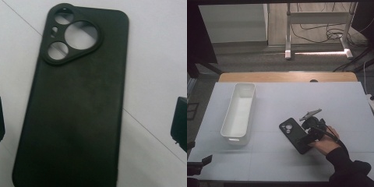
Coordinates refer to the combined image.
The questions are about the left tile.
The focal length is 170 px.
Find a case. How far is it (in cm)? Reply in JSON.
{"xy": [78, 108], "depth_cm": 13.7}
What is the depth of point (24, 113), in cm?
14.6
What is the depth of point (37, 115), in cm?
13.8
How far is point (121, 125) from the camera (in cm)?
13.6
